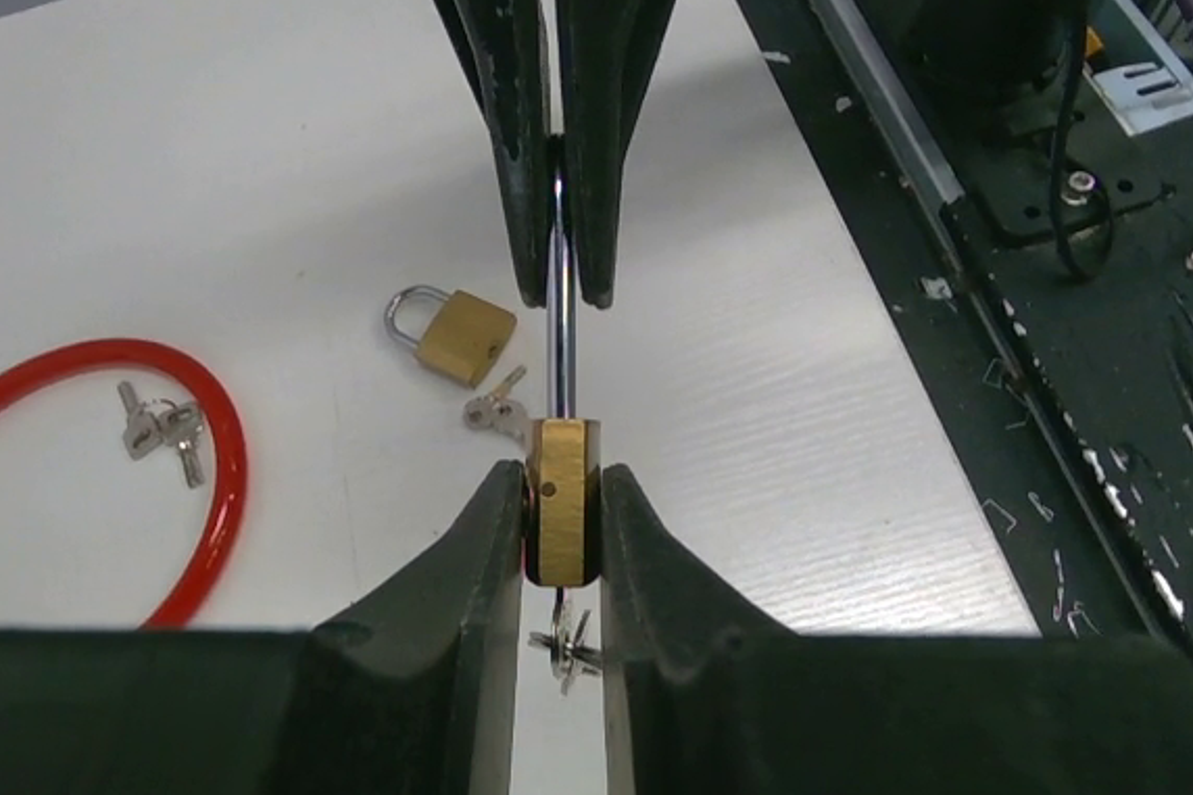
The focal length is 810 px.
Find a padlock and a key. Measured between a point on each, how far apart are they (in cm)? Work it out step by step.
Padlock: pixel (466, 334), depth ≈ 34.8 cm
Key: pixel (180, 424), depth ≈ 36.0 cm
Offset across the image ≈ 13.5 cm
Depth offset = 36.0 − 34.8 = 1.2 cm
Total distance = √(offset across the image² + depth offset²) = √(13.5² + 1.2²) = 13.6 cm
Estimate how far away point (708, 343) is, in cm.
34.4
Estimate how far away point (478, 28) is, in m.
0.11
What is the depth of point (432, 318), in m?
0.37
